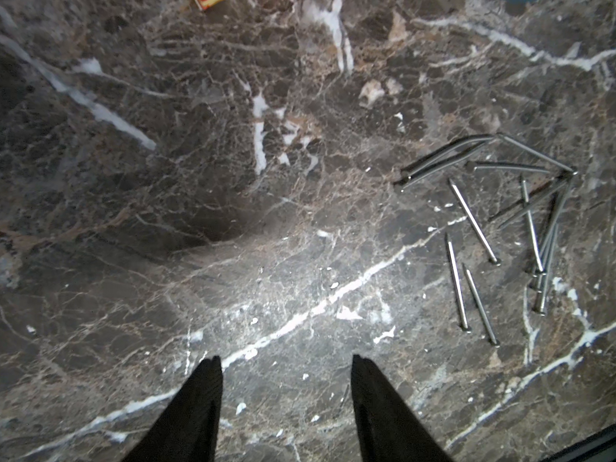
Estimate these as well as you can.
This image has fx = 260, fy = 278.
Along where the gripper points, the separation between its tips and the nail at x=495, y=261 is 9.5 cm.
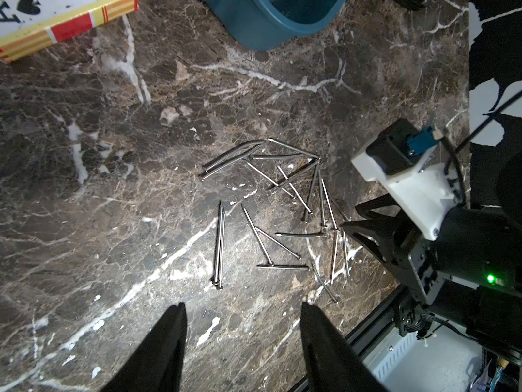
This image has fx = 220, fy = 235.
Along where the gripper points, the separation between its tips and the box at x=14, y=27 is 8.5 cm.
